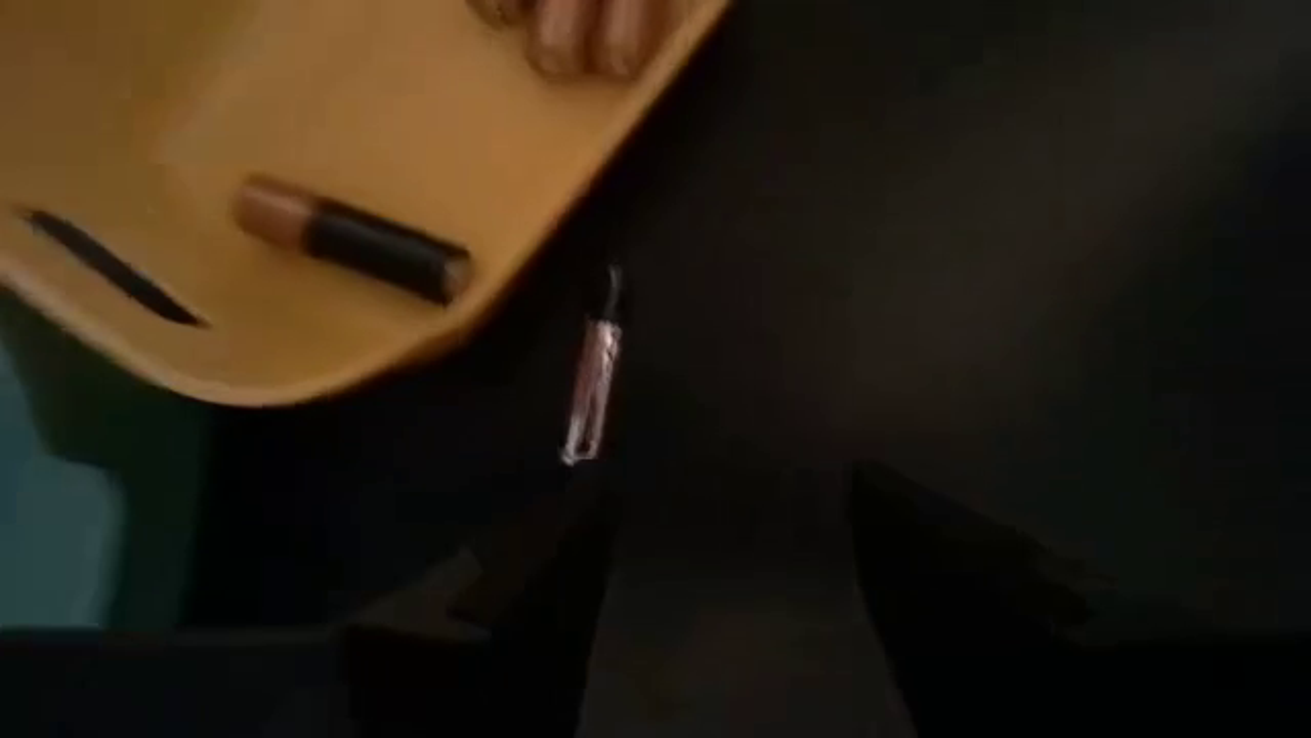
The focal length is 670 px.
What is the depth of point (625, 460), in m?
0.15
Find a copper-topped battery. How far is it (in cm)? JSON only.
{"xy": [289, 216], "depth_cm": 13.7}
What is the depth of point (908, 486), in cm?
9.3
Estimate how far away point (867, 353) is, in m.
0.15
